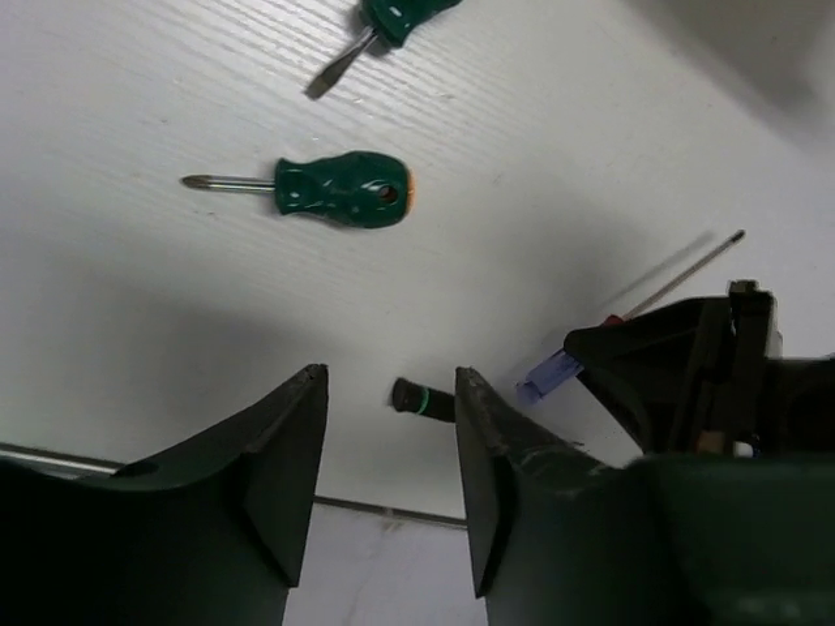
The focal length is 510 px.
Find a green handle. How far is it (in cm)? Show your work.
Position in the image: (360, 189)
Opposite edges: (275, 189), (411, 189)
Size in the image = 411 - 275 = 136 px
Real size ~ 5.8 cm
Depth = focal length * real size / size in the image = 510 * 5.8 / 136 = 21.8 cm
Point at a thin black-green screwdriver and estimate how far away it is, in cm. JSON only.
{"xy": [389, 20], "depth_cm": 20.6}
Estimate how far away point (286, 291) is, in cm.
25.3
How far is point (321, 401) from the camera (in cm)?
14.2
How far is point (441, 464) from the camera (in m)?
0.32
